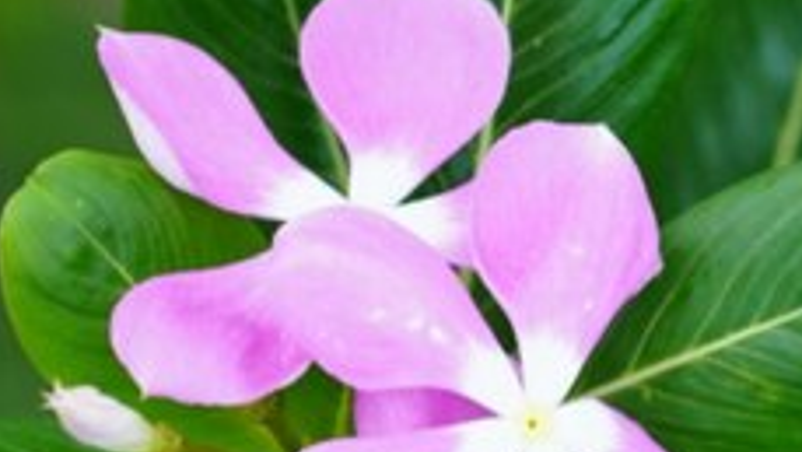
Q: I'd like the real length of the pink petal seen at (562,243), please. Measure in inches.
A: Approximately 0.8 in
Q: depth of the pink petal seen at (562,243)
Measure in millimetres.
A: Approximately 292 mm
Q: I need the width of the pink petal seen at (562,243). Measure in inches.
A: Approximately 0.5 in
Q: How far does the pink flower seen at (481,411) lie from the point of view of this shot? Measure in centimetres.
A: Approximately 29.3 cm
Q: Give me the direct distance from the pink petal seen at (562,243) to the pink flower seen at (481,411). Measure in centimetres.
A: Approximately 1.4 cm
